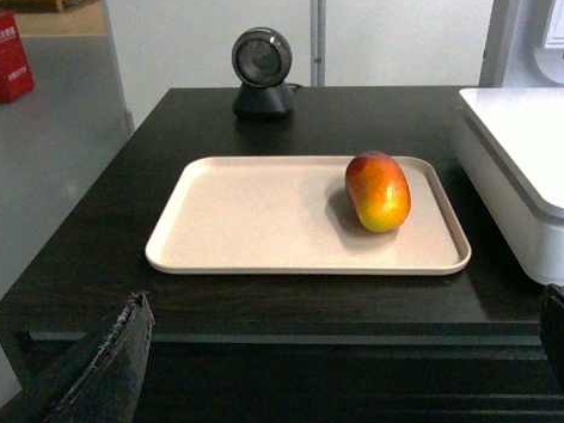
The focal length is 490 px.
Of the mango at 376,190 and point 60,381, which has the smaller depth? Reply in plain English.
Point 60,381.

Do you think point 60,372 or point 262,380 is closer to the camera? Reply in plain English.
Point 60,372 is closest.

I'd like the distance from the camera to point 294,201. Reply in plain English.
Looks like 53.8 centimetres.

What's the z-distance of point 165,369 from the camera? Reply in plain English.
The depth is 41.7 centimetres.

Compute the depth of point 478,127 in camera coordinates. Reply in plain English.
It's 50.1 centimetres away.

